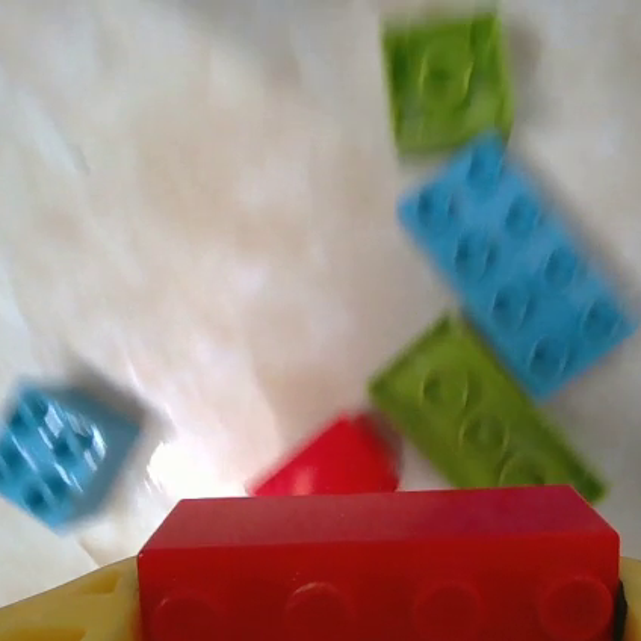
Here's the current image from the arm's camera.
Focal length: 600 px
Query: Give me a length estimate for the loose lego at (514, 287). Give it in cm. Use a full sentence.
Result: Lengthwise, the loose lego at (514, 287) comes in at around 6.3cm.
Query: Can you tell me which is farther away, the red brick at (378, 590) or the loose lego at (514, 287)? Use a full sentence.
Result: Checking the red brick at (378, 590) against the loose lego at (514, 287), the farther from the camera turns out to be the loose lego.
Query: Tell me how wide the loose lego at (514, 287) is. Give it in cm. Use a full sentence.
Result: The loose lego at (514, 287) has a width of 3.2cm.
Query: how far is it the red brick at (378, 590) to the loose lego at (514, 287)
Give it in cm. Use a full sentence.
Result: The distance of the red brick at (378, 590) from the loose lego at (514, 287) is about 9.8cm.
